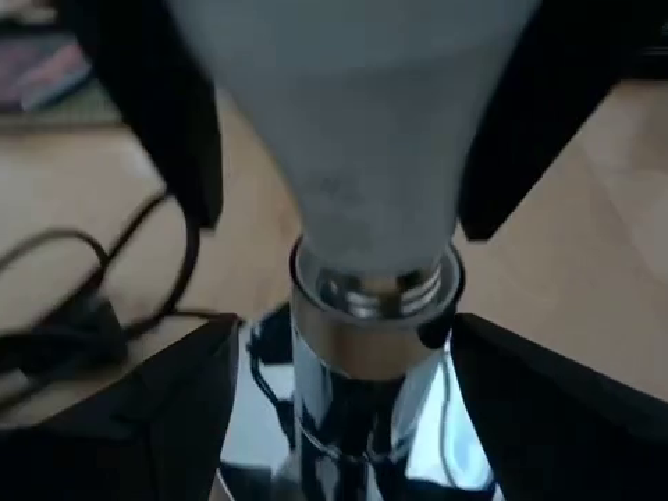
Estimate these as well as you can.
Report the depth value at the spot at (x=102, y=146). 0.305 meters
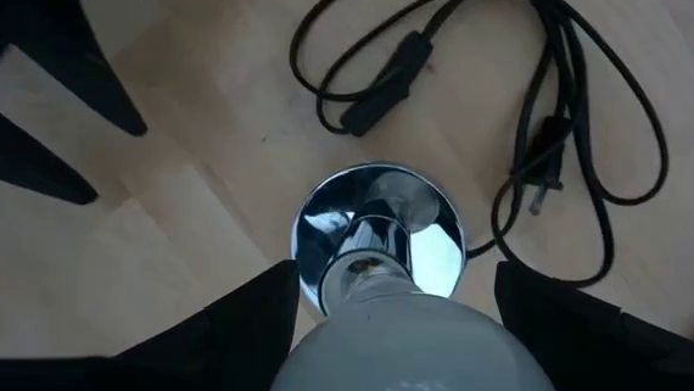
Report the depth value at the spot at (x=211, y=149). 0.242 meters
